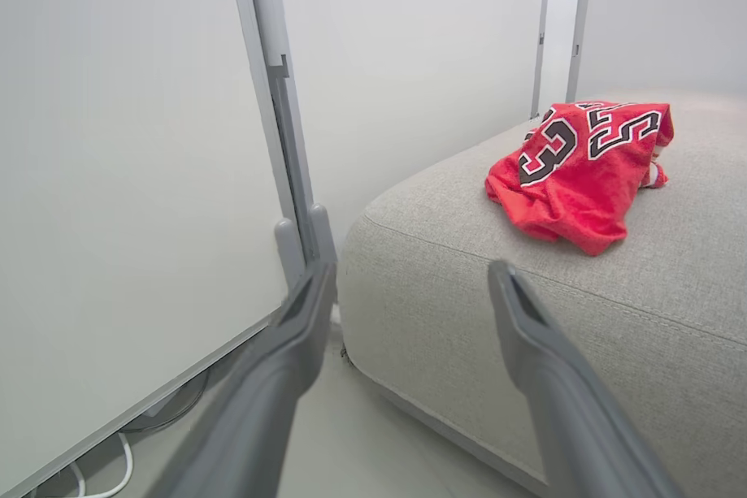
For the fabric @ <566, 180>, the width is 6.2 in.
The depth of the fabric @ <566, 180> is 14.7 in.
